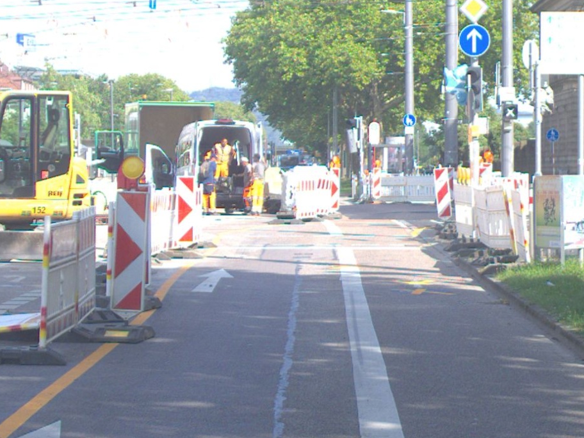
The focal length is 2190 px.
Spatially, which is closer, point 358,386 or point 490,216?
point 358,386

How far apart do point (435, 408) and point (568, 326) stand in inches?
241

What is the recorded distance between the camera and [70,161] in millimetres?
33220

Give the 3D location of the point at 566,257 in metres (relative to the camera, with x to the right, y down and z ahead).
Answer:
(3.38, 0.47, 26.98)

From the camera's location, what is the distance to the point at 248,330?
793 inches

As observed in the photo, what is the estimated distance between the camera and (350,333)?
19.8 meters

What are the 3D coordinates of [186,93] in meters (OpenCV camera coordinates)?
(-3.55, -4.19, 73.97)

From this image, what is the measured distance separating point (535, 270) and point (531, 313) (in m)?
3.95

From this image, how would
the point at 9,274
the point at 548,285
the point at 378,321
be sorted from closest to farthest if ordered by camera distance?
1. the point at 378,321
2. the point at 548,285
3. the point at 9,274

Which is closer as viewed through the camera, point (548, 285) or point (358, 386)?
point (358, 386)

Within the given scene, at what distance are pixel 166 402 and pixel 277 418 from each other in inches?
38.7

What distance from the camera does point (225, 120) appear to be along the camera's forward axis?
64277 millimetres

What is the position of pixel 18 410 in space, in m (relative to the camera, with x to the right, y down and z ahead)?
(-1.67, 1.16, 13.48)

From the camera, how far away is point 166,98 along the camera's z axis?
241 ft

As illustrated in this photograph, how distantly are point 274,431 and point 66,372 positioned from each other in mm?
3282

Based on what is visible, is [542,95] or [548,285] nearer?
[548,285]

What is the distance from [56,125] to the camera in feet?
108

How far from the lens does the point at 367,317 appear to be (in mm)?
21886

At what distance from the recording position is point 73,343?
18.3 metres

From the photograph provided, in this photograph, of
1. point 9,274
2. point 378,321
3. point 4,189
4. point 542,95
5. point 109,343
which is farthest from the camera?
point 542,95

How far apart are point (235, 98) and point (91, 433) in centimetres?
6149

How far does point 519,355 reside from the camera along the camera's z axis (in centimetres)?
1802

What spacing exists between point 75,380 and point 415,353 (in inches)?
149
